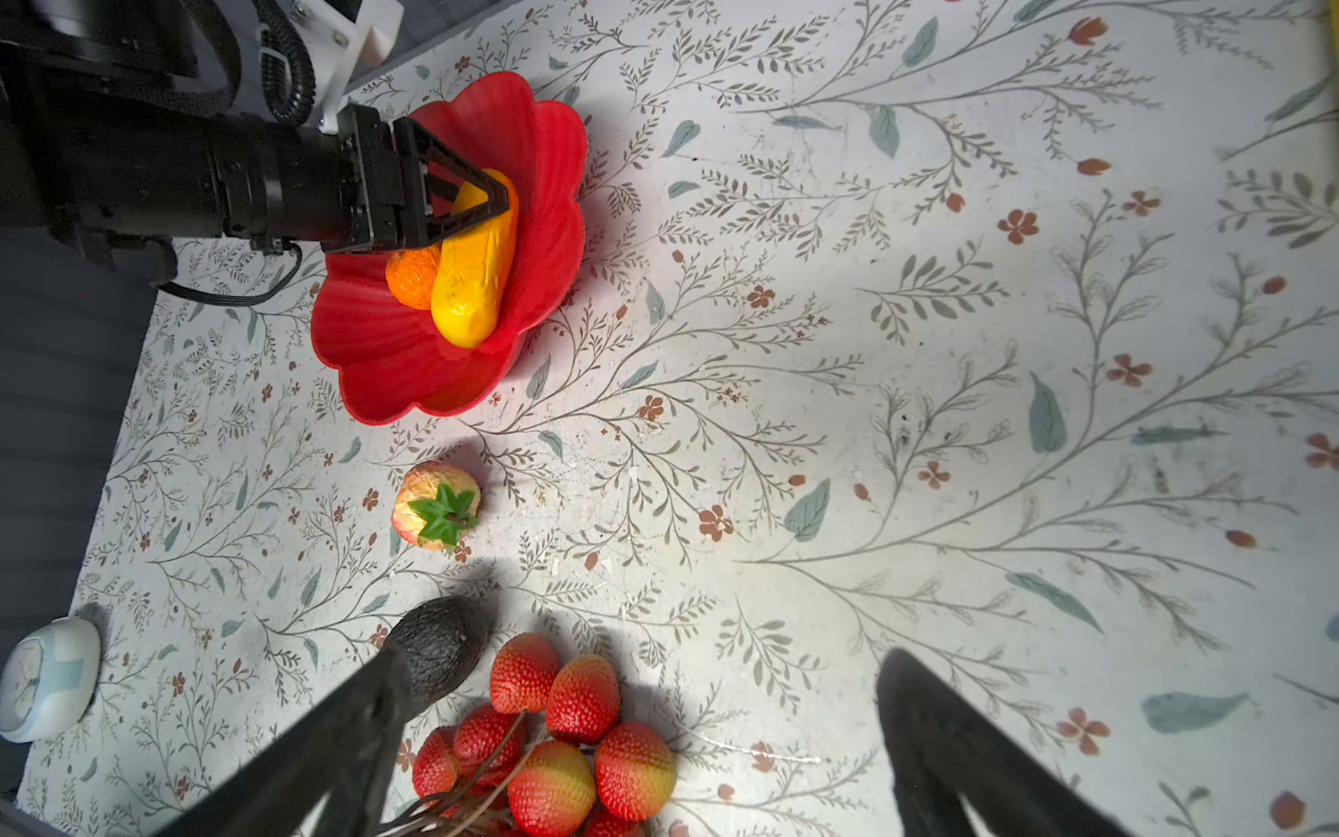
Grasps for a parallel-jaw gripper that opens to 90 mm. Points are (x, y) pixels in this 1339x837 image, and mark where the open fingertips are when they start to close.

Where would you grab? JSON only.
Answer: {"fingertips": [[457, 578], [464, 716]]}

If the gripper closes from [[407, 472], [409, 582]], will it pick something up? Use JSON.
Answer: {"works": false, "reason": "slips"}

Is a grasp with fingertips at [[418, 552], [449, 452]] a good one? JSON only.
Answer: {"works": true}

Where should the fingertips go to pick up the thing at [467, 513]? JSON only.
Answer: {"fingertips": [[441, 458], [450, 568]]}

